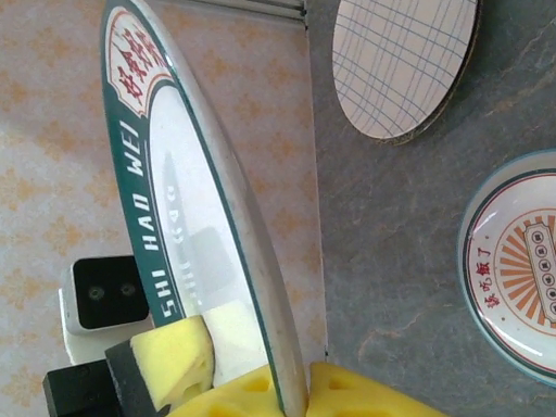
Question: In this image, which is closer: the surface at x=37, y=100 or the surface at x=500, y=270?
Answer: The surface at x=500, y=270

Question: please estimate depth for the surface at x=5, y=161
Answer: Approximately 63.0 cm

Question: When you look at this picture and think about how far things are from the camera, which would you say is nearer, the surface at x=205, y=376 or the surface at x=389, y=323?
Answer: The surface at x=205, y=376

